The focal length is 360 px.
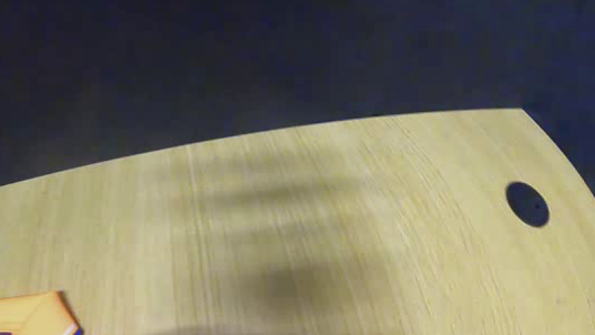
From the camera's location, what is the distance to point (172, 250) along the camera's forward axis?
23.0cm

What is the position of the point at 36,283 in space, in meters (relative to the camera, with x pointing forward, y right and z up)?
(0.196, -0.188, -0.095)

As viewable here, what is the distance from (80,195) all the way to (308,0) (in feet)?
0.84

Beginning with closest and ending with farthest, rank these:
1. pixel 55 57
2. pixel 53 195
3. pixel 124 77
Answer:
pixel 55 57 < pixel 124 77 < pixel 53 195

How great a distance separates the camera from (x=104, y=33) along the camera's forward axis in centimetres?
18.7

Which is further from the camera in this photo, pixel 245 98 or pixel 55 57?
pixel 245 98

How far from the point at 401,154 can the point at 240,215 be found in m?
0.16

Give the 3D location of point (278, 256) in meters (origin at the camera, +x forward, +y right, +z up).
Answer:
(0.232, -0.011, -0.066)

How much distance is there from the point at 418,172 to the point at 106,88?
258mm

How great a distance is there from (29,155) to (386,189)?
309 mm

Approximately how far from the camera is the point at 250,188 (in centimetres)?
27.8

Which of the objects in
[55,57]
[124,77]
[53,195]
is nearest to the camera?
[55,57]

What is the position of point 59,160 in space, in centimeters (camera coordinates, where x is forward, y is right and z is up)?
(27.1, -21.2, 1.4)

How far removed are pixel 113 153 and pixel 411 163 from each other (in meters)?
0.27

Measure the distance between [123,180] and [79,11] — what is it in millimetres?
170

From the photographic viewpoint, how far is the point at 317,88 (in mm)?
292

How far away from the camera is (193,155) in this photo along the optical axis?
30.3cm

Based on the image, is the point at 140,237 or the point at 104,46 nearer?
the point at 104,46

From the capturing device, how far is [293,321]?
0.20m

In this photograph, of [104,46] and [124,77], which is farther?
[124,77]

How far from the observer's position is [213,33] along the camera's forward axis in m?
0.22

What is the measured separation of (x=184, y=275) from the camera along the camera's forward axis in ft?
0.70

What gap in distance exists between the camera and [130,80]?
0.744 feet
